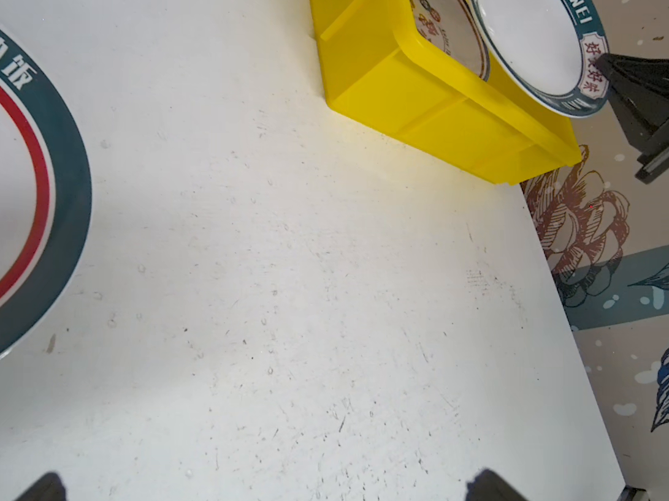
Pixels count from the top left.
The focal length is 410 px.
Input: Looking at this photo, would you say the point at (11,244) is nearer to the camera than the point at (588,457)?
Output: Yes
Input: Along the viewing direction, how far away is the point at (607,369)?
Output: About 69.2 cm
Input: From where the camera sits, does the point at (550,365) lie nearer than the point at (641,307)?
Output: Yes
